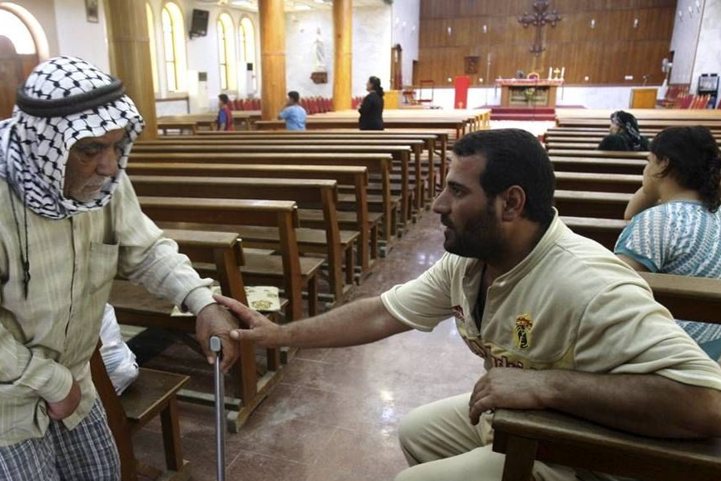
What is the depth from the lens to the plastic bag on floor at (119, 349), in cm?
206.2
